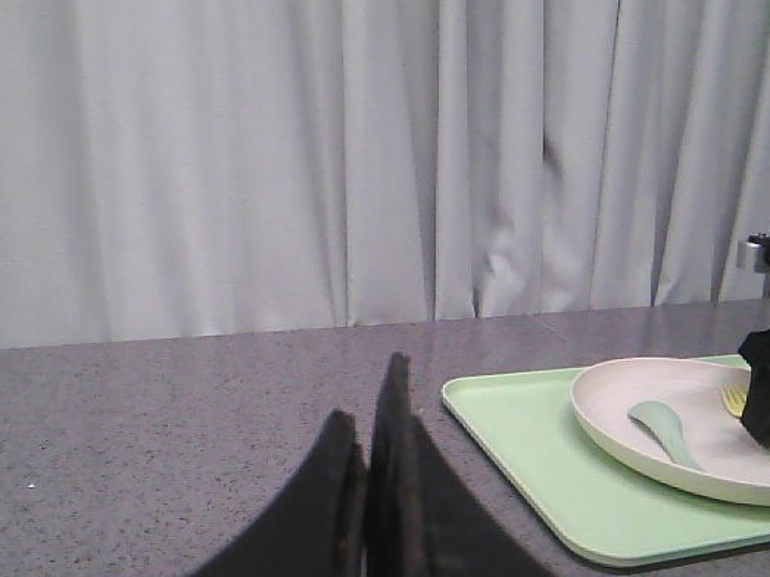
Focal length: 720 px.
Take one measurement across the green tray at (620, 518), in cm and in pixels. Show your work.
Real size ≈ 25.8 cm
Edge pixels: (443, 397), (753, 544)
Apparent size = sqrt((753 - 443)^2 + (544 - 397)^2) = 343 px
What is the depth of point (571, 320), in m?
0.887
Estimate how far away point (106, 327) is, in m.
0.774
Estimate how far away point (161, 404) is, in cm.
63.6
